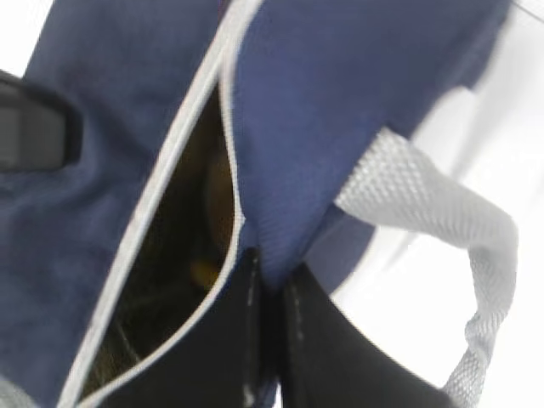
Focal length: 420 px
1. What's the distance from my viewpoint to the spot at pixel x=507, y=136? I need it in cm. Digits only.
33.0
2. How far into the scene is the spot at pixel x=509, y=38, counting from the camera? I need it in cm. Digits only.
33.9
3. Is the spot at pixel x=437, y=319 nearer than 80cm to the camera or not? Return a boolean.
True
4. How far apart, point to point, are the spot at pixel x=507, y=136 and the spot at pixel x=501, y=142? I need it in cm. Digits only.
0.6
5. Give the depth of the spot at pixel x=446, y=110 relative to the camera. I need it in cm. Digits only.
34.7
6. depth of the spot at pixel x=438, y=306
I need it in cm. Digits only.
33.1
